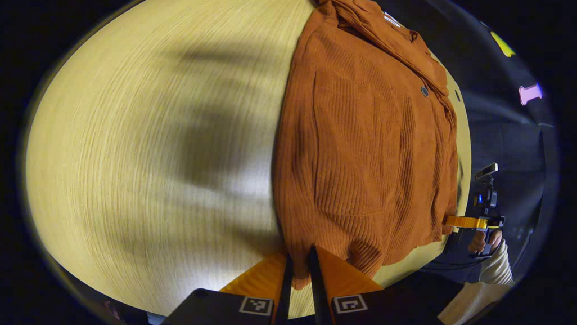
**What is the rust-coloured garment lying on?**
It is lying on a pale wooden table.

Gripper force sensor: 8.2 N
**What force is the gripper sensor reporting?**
8.2 N

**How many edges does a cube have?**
12 edges

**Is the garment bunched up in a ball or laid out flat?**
Laid out mostly flat

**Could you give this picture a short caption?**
Gripper reaching for a brown ribbed garment

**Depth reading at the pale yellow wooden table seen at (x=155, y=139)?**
8.9 cm.

